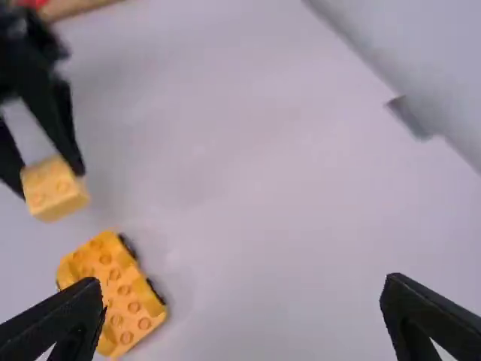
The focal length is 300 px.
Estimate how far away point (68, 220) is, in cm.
29.1
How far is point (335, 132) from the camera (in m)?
0.355
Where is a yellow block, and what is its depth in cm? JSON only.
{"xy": [54, 193], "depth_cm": 20.4}
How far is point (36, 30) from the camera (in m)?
0.189
